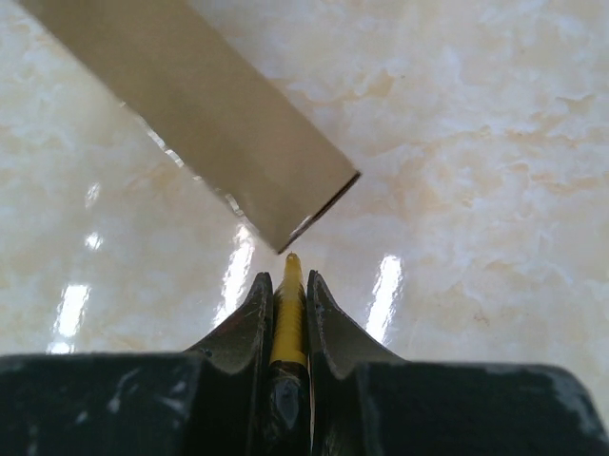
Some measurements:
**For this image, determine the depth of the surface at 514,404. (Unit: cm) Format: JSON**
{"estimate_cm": 3.8}

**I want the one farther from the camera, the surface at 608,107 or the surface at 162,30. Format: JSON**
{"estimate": "surface at 608,107"}

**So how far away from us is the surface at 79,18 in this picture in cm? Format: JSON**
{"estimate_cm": 15.5}

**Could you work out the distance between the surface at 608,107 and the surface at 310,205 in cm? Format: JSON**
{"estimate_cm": 24.9}

